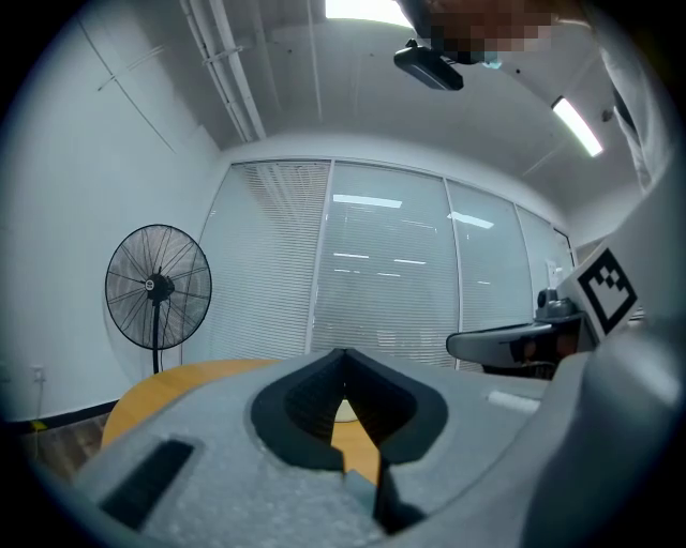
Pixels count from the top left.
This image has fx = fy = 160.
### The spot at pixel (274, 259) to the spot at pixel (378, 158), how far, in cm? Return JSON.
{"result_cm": 136}

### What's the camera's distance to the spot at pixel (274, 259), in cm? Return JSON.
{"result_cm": 113}

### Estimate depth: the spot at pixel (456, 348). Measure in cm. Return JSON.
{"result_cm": 13}

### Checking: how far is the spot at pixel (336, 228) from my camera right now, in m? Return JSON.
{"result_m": 1.20}

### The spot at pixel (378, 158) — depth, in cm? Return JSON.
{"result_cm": 139}

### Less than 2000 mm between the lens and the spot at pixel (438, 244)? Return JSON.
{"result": true}

